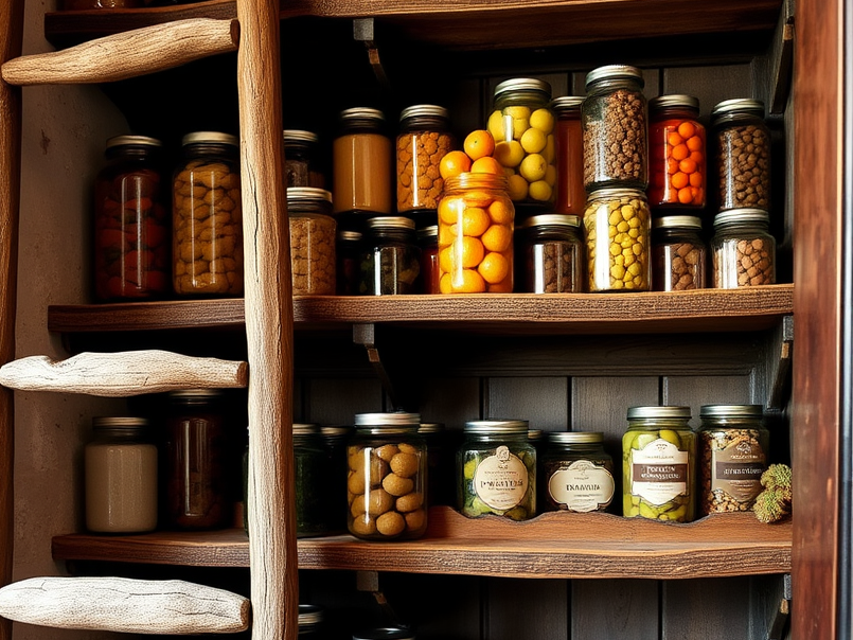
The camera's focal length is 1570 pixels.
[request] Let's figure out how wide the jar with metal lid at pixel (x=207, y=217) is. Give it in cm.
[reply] Something like 8.7 centimeters.
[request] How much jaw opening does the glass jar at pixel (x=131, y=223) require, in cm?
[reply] About 9.6 centimeters, judging by the image.
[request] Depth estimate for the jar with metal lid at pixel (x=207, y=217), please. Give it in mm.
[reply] Looks like 2021 millimeters.
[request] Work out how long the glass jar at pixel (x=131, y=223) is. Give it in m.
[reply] Best guess, 0.220 meters.
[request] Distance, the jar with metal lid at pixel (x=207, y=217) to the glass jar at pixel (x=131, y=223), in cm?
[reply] Looks like 11.5 centimeters.
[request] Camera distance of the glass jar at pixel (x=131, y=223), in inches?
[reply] About 81.5 inches.
